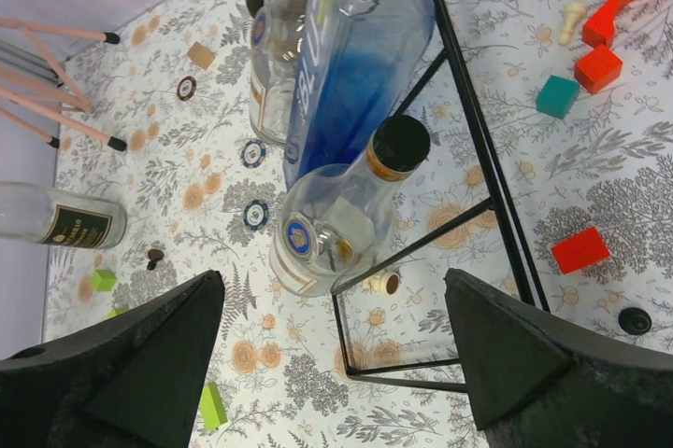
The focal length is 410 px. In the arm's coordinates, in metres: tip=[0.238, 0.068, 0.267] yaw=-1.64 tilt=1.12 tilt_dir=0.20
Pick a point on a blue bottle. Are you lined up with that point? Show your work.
Blue bottle: at (356, 75)
Spot straight below the gripper: (474, 291)
Offset right in the picture ≈ -0.024 m
Offset up in the picture ≈ 0.125 m
Picture right, in the arm's axes = (cos(yaw), sin(yaw)) = (cos(-1.64), sin(-1.64)) = (-0.069, -0.998)
Picture up, in the arm's axes = (-sin(yaw), cos(yaw)) = (0.998, -0.069)
Move = offset right × picture right + offset up × picture up = -0.024 × (-0.069, -0.998) + 0.125 × (0.998, -0.069) = (0.126, 0.015) m
Goal = tip + move = (0.238, 0.068) + (0.126, 0.015) = (0.364, 0.083) m
Length of the move = √(0.126² + 0.015²) = 0.127 m
Lined up (within 0.02 m)? 0.127 ≥ 0.02, so no
